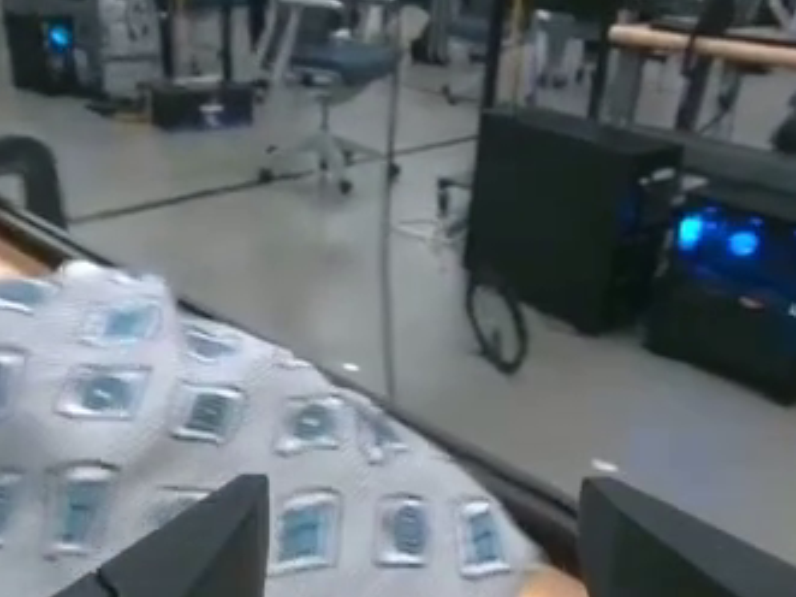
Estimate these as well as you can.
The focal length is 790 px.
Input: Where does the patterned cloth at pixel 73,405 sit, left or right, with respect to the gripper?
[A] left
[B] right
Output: A
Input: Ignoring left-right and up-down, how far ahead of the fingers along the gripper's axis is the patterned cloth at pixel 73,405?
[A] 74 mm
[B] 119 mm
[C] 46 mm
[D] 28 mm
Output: A
